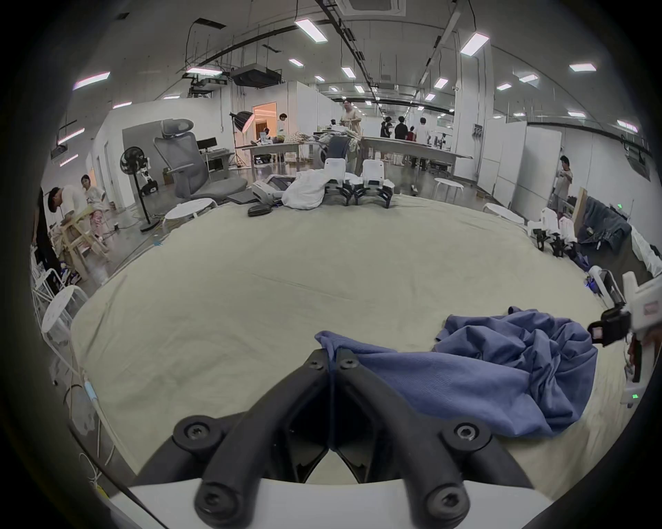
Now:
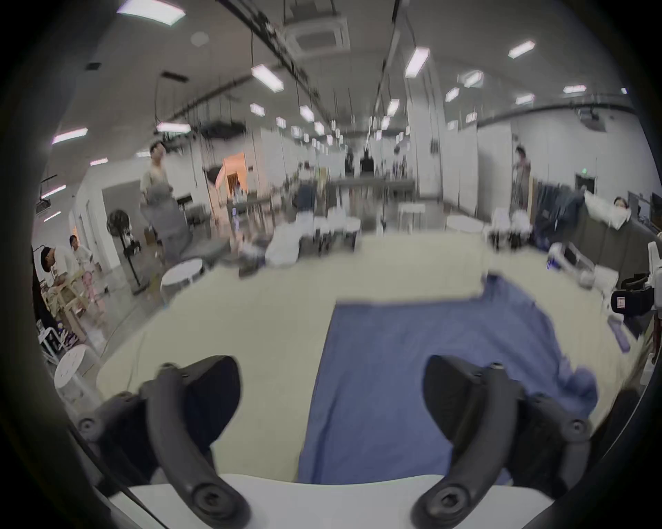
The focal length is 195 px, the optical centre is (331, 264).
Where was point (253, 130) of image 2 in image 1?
[289, 82]
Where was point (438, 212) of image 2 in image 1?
[471, 195]
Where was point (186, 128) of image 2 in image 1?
[218, 72]
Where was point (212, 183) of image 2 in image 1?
[239, 128]
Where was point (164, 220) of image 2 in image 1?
[178, 156]
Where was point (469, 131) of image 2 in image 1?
[517, 124]
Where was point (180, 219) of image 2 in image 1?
[198, 158]
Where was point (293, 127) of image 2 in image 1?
[331, 86]
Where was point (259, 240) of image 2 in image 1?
[278, 180]
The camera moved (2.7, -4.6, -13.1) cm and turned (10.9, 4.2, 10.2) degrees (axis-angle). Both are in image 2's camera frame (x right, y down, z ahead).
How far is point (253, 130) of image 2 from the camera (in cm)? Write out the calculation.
In image 1: (289, 82)
Lens distortion: too large to triangulate
Depth ~ 568.1 cm
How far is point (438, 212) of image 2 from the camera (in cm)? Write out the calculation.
In image 1: (471, 195)
Lens distortion: too large to triangulate
Depth ~ 384.6 cm
